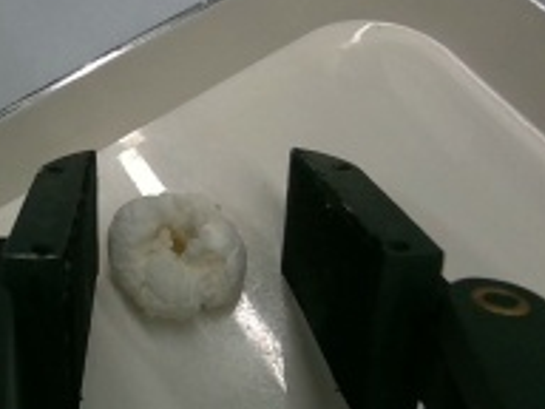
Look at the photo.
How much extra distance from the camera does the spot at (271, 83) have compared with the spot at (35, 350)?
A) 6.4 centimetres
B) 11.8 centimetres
A
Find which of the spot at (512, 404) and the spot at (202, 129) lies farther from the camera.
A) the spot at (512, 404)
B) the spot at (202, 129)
B
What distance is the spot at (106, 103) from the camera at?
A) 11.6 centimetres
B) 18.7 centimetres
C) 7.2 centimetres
A
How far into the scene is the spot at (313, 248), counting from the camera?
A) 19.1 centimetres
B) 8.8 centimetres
B
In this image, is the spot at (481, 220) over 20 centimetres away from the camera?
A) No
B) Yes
A
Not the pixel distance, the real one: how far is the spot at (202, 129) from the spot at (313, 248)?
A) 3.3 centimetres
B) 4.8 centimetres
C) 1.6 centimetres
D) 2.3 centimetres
B
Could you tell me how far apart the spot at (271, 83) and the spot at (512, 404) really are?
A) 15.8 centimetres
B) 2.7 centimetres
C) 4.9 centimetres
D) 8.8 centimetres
D
